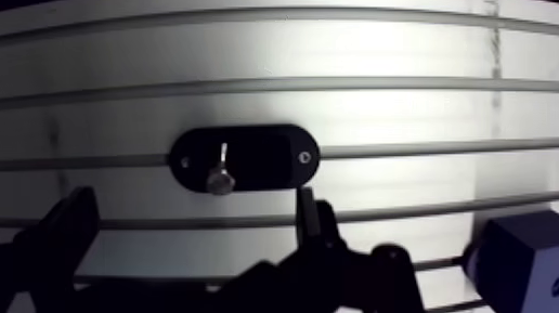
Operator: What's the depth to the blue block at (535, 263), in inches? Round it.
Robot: Maybe 10 in.
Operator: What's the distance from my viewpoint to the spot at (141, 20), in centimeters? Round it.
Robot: 27 cm from the camera.
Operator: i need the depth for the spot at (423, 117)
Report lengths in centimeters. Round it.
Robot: Roughly 30 cm from the viewpoint.
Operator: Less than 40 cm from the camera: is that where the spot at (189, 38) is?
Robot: Yes.
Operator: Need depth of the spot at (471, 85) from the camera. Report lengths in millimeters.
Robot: Approximately 298 mm.
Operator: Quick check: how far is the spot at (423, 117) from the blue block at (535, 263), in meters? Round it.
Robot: Looks like 0.14 m.
